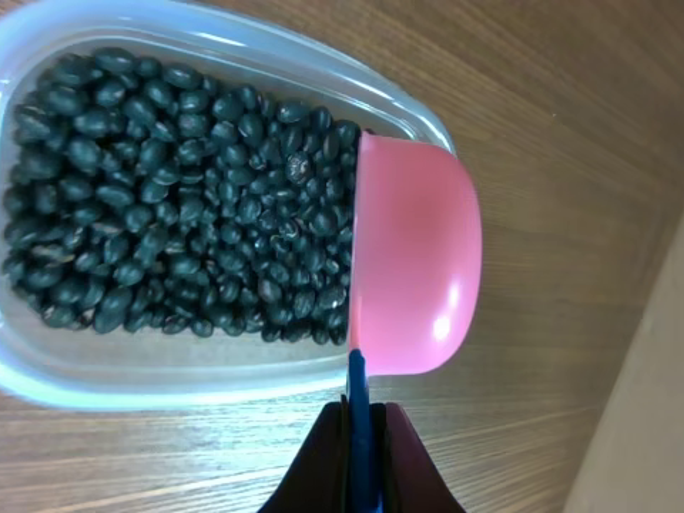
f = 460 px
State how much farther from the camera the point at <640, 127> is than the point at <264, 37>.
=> 0.237 metres
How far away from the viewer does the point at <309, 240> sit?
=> 0.187 metres
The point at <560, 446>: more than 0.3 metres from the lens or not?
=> yes
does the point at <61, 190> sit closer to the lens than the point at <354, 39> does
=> yes
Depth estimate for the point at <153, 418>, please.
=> 0.231 metres
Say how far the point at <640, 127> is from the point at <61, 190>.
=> 0.413 metres
